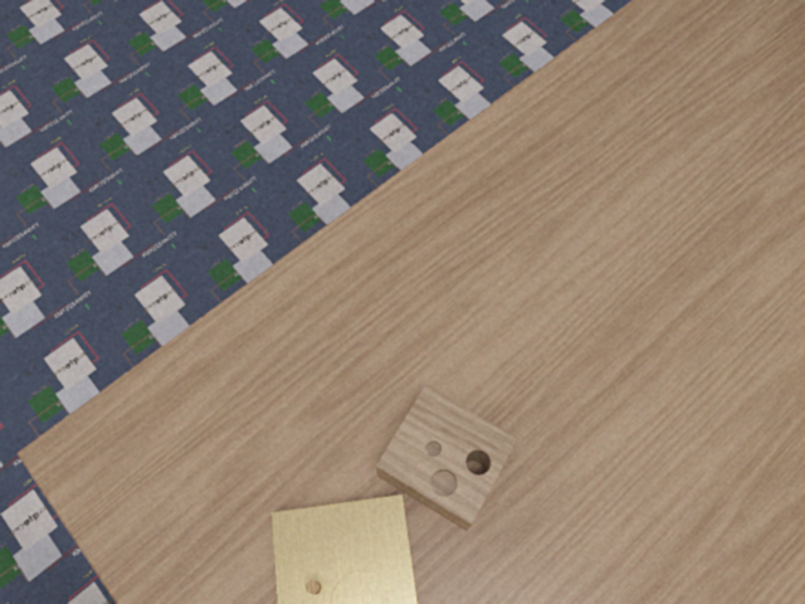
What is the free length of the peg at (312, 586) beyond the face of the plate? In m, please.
0.025
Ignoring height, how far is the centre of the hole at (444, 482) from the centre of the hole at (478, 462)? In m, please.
0.035
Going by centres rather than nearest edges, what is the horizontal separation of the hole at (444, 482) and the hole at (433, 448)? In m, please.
0.031
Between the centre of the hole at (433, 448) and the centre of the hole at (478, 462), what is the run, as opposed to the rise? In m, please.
0.040
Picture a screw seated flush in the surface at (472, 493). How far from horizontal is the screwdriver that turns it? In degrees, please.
90
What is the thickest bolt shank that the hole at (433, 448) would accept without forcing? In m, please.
0.014
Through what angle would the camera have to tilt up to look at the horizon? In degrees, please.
67
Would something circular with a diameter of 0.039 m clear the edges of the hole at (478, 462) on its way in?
no
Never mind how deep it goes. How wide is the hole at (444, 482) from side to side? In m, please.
0.023
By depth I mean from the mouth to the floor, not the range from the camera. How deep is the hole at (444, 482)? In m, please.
0.010
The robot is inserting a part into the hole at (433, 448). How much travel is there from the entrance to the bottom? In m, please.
0.009
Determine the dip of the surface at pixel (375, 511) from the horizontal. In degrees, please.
0
